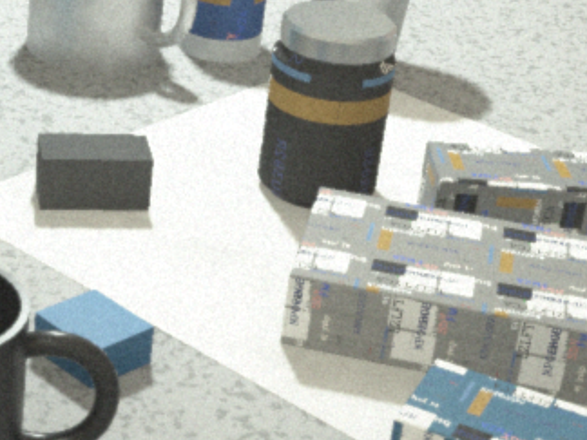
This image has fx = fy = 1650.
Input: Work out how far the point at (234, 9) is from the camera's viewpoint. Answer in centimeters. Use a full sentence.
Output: The photo places the point at (234, 9) at a depth of 104.5cm.
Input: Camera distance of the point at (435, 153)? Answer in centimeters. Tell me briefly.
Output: The camera depth at the point at (435, 153) is 88.4cm.
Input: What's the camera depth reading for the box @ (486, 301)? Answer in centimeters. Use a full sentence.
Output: The estimated depth of the box @ (486, 301) from the camera is 75.0cm.
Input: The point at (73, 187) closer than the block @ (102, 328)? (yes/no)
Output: no
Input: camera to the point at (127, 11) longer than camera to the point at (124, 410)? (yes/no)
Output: yes
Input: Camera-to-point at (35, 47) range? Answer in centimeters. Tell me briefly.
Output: The point at (35, 47) is at a depth of 103.1cm.
